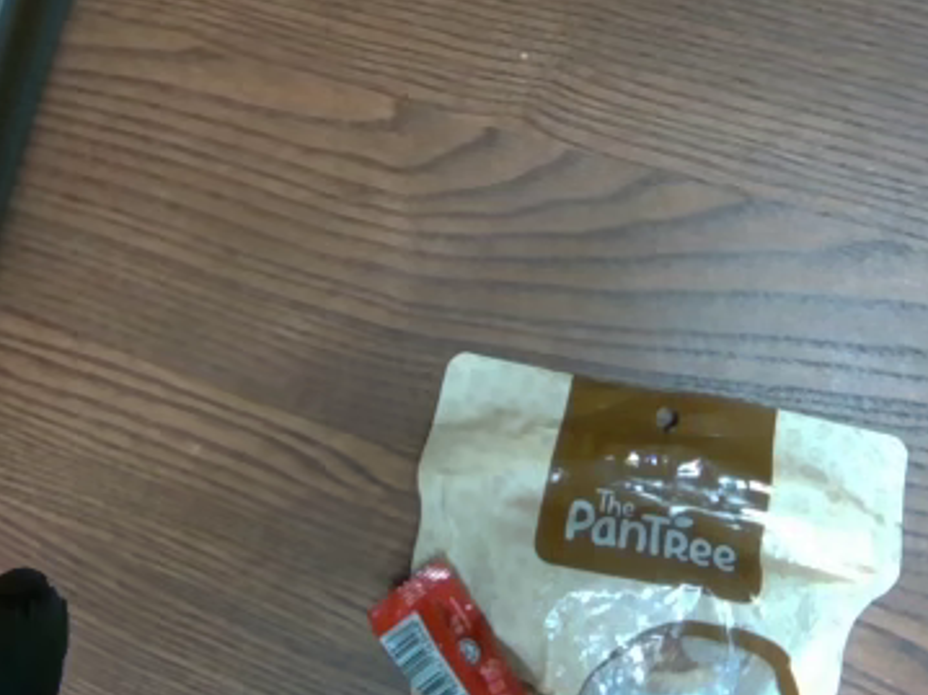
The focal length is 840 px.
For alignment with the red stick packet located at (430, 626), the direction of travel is left.
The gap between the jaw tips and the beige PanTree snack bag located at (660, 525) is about 7.5 in.
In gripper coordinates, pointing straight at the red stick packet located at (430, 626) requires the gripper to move down.
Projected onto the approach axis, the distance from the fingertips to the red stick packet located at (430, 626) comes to 5.3 in.
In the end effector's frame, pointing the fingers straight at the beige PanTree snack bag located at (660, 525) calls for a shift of 2.2 in right and 4.3 in down.
